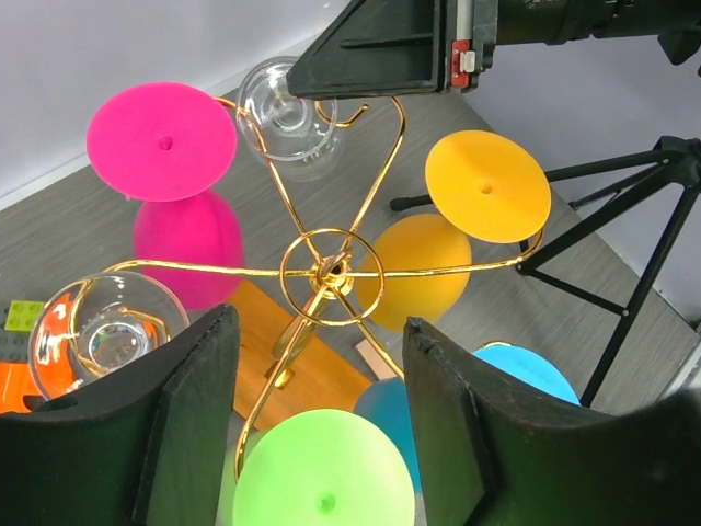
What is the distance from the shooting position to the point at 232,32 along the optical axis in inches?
24.80

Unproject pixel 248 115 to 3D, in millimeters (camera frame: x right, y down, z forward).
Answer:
(-57, -82, 259)

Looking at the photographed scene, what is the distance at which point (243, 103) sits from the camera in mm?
258

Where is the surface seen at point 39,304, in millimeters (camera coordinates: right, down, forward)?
(-330, 44, 485)

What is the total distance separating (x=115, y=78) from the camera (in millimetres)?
548

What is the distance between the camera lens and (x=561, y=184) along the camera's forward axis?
2.400 ft

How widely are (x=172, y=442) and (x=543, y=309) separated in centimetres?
64.9

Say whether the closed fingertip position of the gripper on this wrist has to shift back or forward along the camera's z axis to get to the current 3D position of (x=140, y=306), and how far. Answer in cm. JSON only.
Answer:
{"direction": "forward", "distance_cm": 7.0}

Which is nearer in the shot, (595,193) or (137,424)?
(137,424)

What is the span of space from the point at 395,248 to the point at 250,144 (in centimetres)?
13.6

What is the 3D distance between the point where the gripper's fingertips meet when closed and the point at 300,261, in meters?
0.46

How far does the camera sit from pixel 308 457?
0.20 metres

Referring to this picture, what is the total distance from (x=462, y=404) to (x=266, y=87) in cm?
22.4

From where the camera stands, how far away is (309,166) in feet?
0.92

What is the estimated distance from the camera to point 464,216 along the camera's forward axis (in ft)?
0.85

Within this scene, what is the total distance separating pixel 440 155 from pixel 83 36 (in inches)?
16.73

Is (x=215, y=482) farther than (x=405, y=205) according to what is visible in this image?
No

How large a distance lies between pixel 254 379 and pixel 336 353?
0.322ft

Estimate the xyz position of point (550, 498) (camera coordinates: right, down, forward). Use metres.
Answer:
(0.024, 0.028, 0.057)

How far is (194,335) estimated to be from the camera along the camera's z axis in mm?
112

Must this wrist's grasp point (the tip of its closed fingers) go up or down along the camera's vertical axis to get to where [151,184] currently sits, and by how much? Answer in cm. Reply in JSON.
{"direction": "up", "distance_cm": 5.8}

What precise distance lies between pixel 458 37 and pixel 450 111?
0.56 m

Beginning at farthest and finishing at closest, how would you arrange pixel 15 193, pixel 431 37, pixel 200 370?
1. pixel 15 193
2. pixel 431 37
3. pixel 200 370

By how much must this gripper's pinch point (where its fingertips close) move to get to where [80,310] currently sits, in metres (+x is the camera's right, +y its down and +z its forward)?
(-0.114, 0.003, 0.061)

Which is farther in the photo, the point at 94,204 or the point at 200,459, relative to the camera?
the point at 94,204

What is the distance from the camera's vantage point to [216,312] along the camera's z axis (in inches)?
5.20

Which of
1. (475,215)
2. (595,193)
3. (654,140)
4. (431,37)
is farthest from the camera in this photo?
(595,193)
